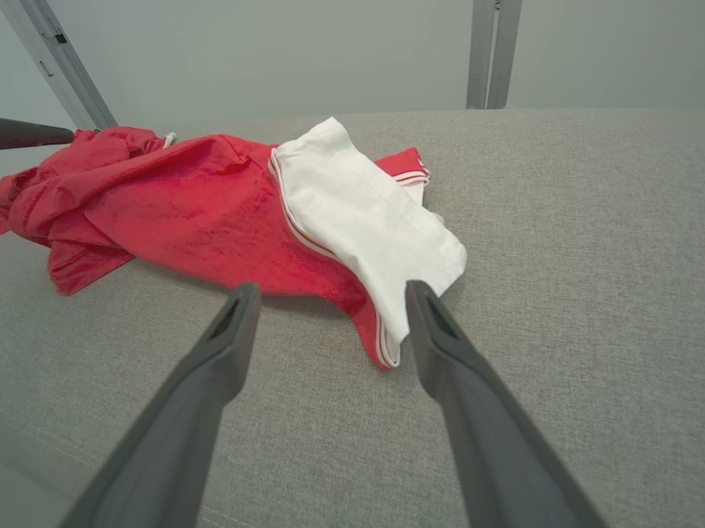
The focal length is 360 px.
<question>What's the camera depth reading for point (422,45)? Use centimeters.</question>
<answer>approx. 68.6 cm</answer>
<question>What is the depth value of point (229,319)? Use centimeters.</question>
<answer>approx. 9.0 cm</answer>
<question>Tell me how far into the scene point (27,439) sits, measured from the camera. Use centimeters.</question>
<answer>approx. 26.0 cm</answer>
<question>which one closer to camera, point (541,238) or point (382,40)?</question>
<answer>point (541,238)</answer>
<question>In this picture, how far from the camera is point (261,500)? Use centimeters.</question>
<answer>approx. 20.7 cm</answer>
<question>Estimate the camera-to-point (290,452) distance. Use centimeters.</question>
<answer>approx. 21.5 cm</answer>
